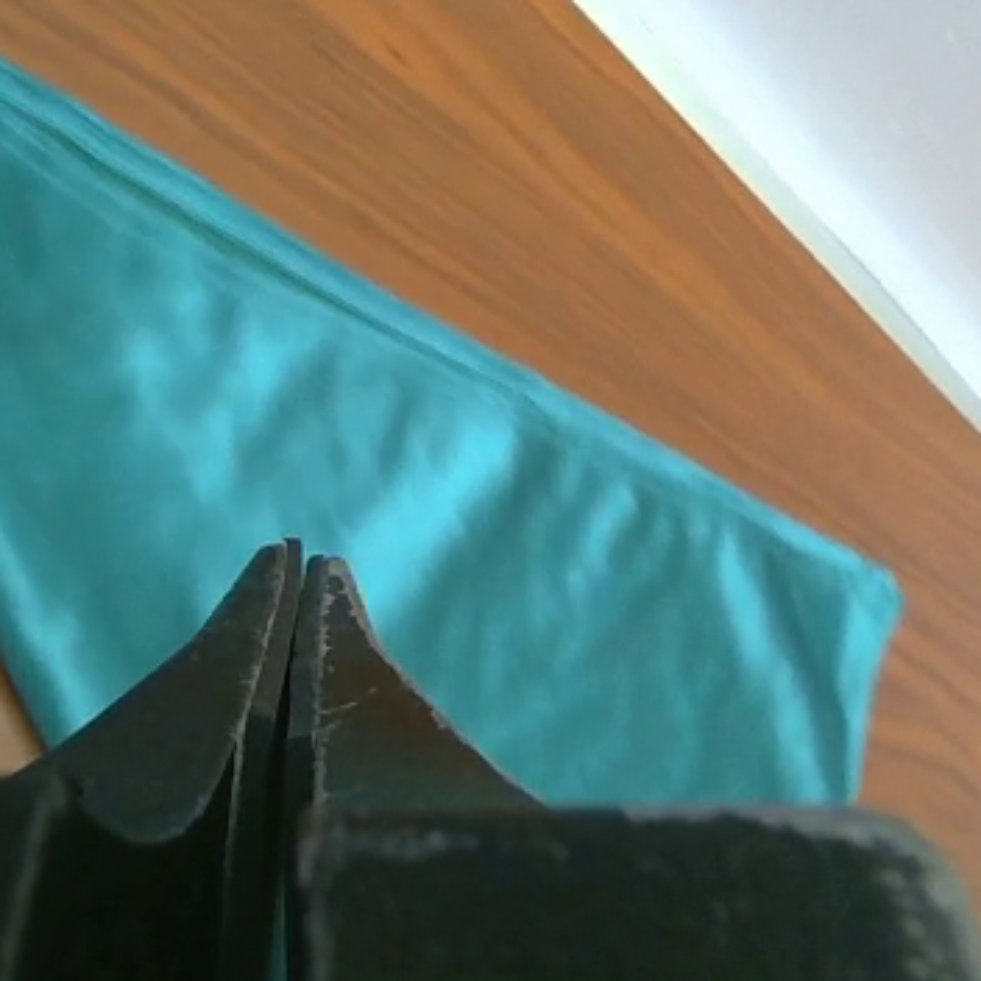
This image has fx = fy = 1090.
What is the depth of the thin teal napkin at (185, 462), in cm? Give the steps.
Actual size ≈ 12.0 cm
Edge pixels: (32, 715), (313, 253)
Size in pixels = √((313 - 32)² + (715 - 253)²) = 541 px
Depth = focal length · actual size / size in pixels = 1090 · 12.0 / 541 = 24.2 cm
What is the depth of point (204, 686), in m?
0.097
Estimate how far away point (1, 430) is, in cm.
20.8
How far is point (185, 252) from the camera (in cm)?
23.6
